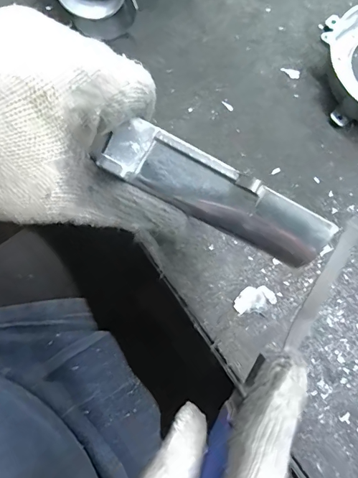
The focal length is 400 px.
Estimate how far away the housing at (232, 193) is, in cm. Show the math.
Edge pixels: (107, 137), (322, 251)
Actual size: about 12.6 cm
Apparent size = sqrt((322 - 107)^2 + (251 - 137)^2) = 243 px
Distance = focal length * actual size / apparent size = 400 * 12.6 / 243 = 20.7 cm
